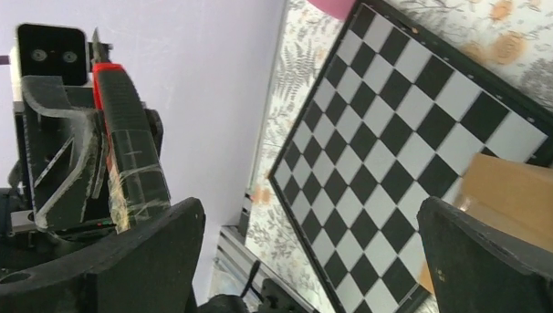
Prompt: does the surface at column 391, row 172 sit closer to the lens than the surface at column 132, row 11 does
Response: Yes

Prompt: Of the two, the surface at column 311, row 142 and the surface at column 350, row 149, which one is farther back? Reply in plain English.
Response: Of the pair the surface at column 311, row 142 and the surface at column 350, row 149, the one farther out is the surface at column 311, row 142.

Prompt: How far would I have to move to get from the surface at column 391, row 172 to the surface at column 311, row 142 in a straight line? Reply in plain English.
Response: A string stretched from the surface at column 391, row 172 to the surface at column 311, row 142 would measure 15.7 centimeters.

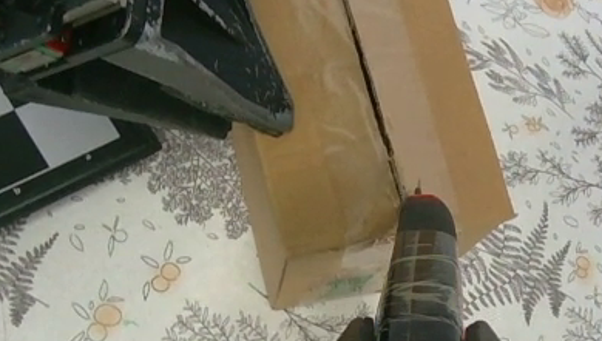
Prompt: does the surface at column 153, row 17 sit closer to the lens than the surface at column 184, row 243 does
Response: Yes

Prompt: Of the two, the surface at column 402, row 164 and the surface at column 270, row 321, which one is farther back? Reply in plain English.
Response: Of the pair the surface at column 402, row 164 and the surface at column 270, row 321, the one farther out is the surface at column 270, row 321.

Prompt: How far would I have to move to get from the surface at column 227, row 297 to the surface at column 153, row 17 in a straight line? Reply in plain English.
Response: A string stretched from the surface at column 227, row 297 to the surface at column 153, row 17 would measure 19.3 centimeters.

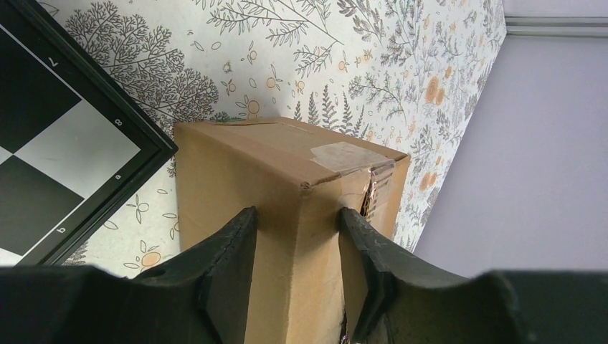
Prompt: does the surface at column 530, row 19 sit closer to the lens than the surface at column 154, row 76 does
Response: No

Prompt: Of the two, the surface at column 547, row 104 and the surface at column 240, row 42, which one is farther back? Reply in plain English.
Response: Of the pair the surface at column 547, row 104 and the surface at column 240, row 42, the one farther out is the surface at column 547, row 104.

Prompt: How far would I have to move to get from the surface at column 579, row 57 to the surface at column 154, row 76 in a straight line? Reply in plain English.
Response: A string stretched from the surface at column 579, row 57 to the surface at column 154, row 76 would measure 74.8 centimeters.

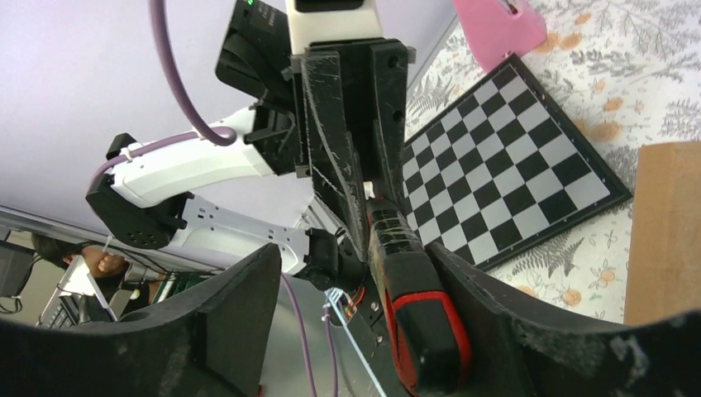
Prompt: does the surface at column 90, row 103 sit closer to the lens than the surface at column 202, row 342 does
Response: No

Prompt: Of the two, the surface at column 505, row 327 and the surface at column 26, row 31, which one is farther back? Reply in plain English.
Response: Of the pair the surface at column 505, row 327 and the surface at column 26, row 31, the one farther out is the surface at column 26, row 31.

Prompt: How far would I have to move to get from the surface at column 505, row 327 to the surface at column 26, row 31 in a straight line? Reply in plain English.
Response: A string stretched from the surface at column 505, row 327 to the surface at column 26, row 31 would measure 79.2 centimeters.

